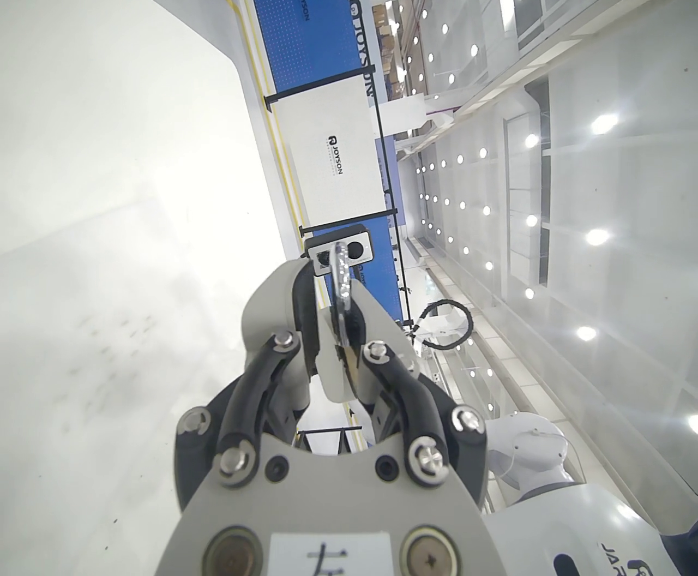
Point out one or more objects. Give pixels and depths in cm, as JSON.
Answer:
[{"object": "silver shackle", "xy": [341, 269], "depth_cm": 12.3}]

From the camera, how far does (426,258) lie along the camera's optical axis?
7.643 metres

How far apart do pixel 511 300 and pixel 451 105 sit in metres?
4.517

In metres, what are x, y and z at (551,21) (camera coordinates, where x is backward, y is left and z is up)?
(-3.155, -2.979, 3.750)

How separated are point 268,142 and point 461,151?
5.826 m

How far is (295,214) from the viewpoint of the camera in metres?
2.970

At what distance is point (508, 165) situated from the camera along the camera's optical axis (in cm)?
510.7

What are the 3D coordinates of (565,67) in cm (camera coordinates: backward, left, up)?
(-348.7, -339.6, 331.3)

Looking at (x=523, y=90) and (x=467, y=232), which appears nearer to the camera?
(x=523, y=90)

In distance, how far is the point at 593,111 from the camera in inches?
129.75

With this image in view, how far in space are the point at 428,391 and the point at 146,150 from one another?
378mm

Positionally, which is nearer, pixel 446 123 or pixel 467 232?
pixel 446 123

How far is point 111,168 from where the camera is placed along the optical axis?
0.796 ft

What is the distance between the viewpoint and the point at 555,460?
0.416 meters

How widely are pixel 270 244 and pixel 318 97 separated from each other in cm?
246.9

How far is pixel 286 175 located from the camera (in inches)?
108.58

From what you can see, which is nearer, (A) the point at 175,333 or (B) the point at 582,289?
(A) the point at 175,333

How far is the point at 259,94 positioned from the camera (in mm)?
2370
